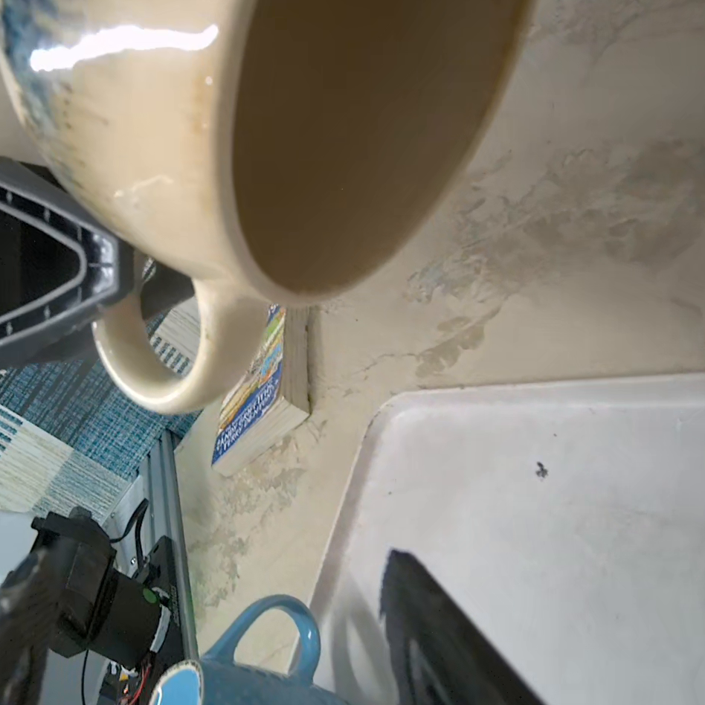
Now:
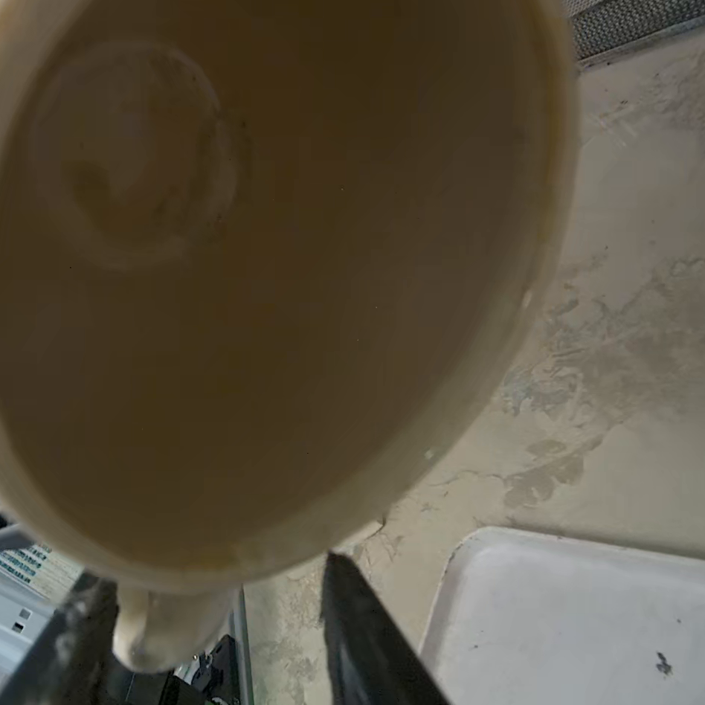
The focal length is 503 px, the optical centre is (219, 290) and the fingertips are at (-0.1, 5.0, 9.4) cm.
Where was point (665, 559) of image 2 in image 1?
[546, 386]
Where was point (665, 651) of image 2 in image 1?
[543, 460]
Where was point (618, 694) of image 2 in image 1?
[503, 501]
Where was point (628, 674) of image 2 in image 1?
[513, 484]
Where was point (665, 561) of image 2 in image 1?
[546, 388]
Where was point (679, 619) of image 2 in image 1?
[555, 433]
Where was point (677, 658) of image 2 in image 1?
[552, 463]
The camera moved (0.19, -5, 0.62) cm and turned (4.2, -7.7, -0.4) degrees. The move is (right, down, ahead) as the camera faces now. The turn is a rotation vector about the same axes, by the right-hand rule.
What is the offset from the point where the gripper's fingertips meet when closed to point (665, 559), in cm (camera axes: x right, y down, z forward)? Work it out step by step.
Same point in image 1: (546, 386)
Lens distortion: small, but non-square pixels can throw off triangulation
Estimated depth ≈ 24.1 cm
Right of the camera ≈ 21.5 cm
Down from the camera ≈ 12.1 cm
From the fingertips = (right, down, depth) − fingertips = (21.5, 12.1, 24.1) − (-0.1, 5.0, 9.4) = (21.6, 7.1, 14.7) cm
Between the fingers? no
